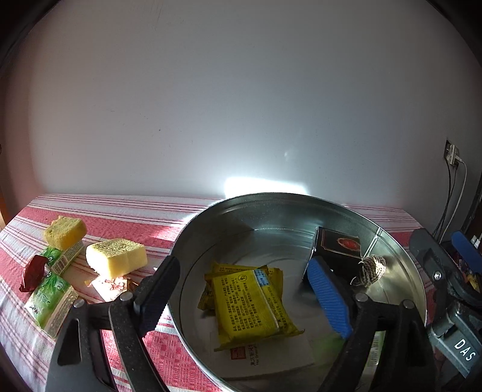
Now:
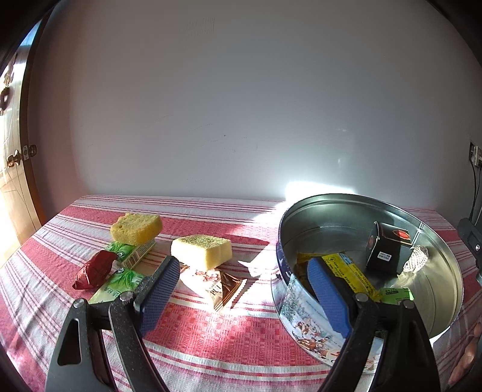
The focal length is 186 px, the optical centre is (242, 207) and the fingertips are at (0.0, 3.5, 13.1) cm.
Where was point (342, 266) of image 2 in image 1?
[254, 288]
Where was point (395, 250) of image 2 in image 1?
[337, 264]
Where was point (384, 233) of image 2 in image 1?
[325, 244]
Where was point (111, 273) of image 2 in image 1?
[43, 277]
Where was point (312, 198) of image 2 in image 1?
[239, 199]
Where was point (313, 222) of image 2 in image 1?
[244, 224]
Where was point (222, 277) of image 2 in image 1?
[128, 287]
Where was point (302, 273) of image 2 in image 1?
[209, 289]
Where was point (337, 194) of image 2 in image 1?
[274, 194]
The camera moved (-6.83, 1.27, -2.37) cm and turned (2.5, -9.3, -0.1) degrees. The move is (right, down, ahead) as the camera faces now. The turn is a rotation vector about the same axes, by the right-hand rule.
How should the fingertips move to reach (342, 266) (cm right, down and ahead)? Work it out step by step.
In image 1: (254, 288)
Lens distortion: too large to triangulate
Depth: about 15.6 cm
Right of the camera: about 9.8 cm
Down from the camera: about 5.7 cm
From the fingertips = (right, down, depth) - fingertips = (9.8, 5.7, 15.6) - (0.0, 3.5, 13.1) = (9.8, 2.2, 2.5) cm
Between the fingers? no
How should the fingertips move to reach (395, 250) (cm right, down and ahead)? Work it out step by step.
In image 1: (337, 264)
Lens distortion: too large to triangulate
Depth: about 17.3 cm
Right of the camera: about 19.6 cm
Down from the camera: about 5.4 cm
From the fingertips = (right, down, depth) - fingertips = (19.6, 5.4, 17.3) - (0.0, 3.5, 13.1) = (19.6, 1.9, 4.2) cm
Between the fingers? no
